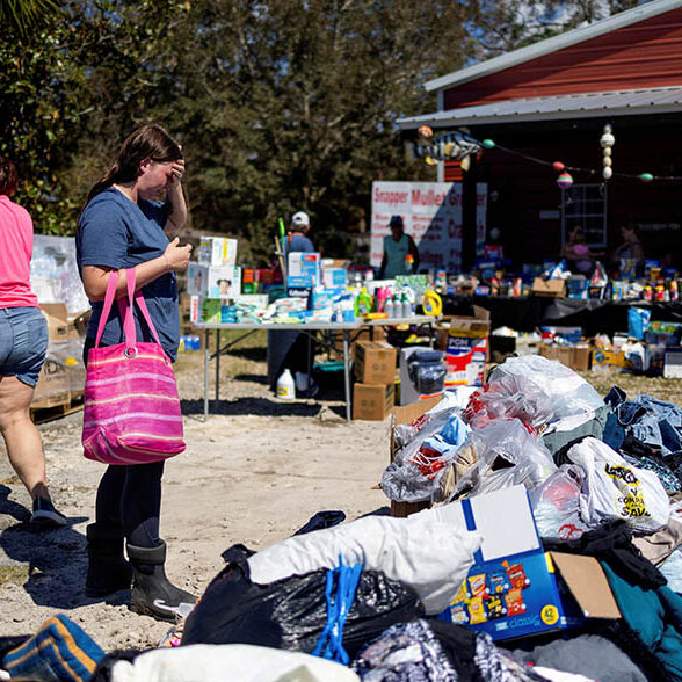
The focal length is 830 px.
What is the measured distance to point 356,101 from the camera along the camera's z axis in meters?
22.4

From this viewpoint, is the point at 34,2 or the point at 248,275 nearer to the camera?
the point at 34,2

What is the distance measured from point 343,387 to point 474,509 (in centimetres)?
592

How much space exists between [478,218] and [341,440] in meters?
9.28

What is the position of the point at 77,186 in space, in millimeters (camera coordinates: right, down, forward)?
(-4347, -2551, 13602)

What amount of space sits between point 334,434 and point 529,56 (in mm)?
11738

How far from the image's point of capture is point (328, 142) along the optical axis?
73.4 ft

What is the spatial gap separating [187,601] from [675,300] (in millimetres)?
9239

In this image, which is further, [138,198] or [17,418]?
[17,418]

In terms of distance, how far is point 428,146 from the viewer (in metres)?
13.2

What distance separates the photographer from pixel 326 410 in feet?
26.3

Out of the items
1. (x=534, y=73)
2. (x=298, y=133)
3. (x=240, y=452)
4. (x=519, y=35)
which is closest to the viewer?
(x=240, y=452)

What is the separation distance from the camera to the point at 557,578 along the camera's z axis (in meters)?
2.72

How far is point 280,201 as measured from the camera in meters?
22.2

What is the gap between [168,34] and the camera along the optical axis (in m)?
13.4

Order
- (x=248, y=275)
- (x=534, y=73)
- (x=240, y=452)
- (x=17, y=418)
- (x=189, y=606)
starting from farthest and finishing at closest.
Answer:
(x=534, y=73) → (x=248, y=275) → (x=240, y=452) → (x=17, y=418) → (x=189, y=606)

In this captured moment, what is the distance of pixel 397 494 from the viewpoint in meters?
3.69

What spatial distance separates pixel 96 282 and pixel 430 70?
76.1 feet

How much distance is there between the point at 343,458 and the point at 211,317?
2057mm

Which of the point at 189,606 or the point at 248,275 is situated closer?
the point at 189,606

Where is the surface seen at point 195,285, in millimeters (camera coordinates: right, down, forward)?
(-1284, -486, 7284)

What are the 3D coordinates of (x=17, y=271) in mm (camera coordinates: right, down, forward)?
(-1677, -358, 4288)

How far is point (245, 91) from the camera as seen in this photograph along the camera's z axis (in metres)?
23.4
